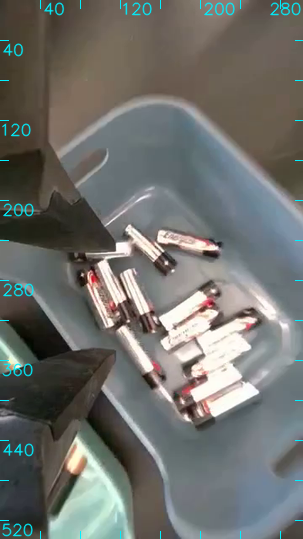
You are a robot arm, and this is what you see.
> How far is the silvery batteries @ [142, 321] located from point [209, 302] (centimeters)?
Best guess: 4.9 cm.
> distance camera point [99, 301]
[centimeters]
Close to 18.4 cm.
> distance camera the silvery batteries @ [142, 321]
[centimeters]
Approximately 18.8 cm.
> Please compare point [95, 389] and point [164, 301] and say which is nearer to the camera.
The closer one is point [95, 389].
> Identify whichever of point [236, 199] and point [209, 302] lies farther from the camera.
That would be point [209, 302].
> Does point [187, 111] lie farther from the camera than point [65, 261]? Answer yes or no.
No
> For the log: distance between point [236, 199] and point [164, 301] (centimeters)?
Close to 8.5 cm.
